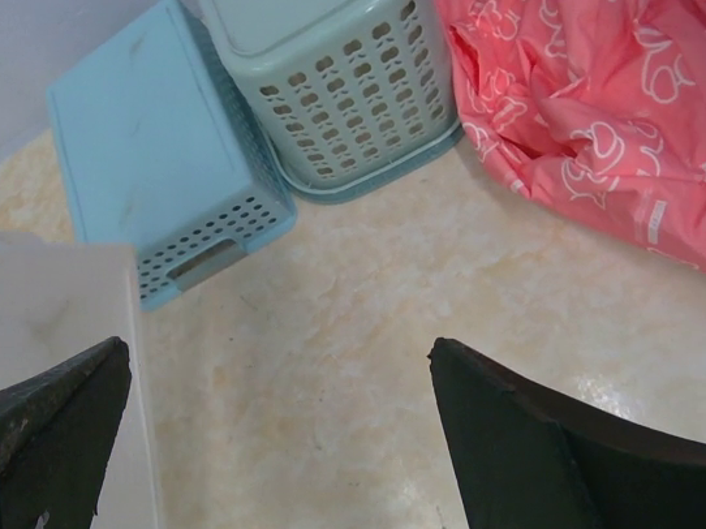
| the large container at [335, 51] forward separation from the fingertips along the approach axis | 266mm |
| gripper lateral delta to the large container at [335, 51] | right by 32mm |
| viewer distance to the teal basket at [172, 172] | 472mm |
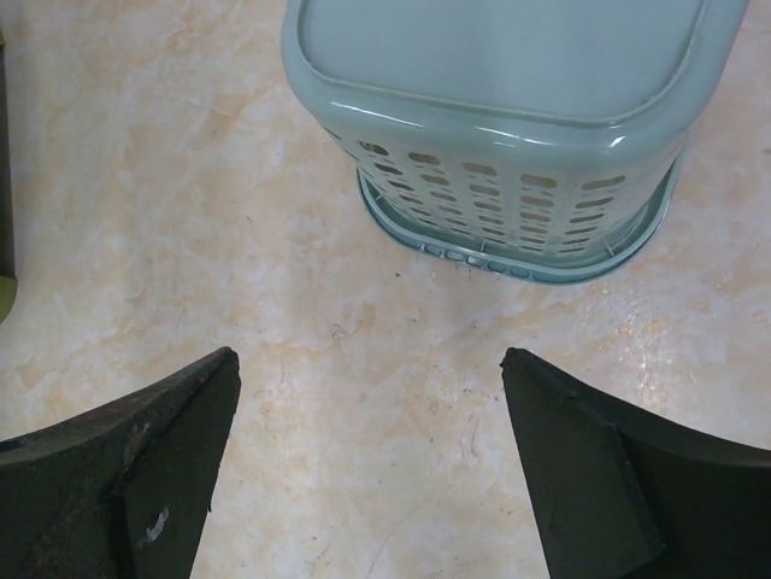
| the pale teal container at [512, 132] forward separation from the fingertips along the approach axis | 54mm |
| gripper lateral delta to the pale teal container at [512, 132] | right by 44mm |
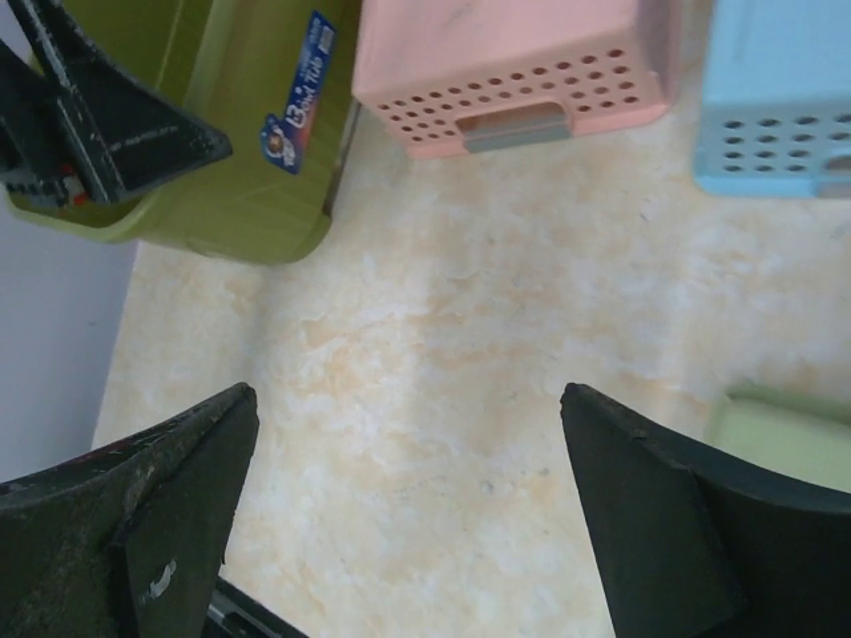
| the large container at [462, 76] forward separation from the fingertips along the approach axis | 249mm |
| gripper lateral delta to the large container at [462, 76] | right by 28mm |
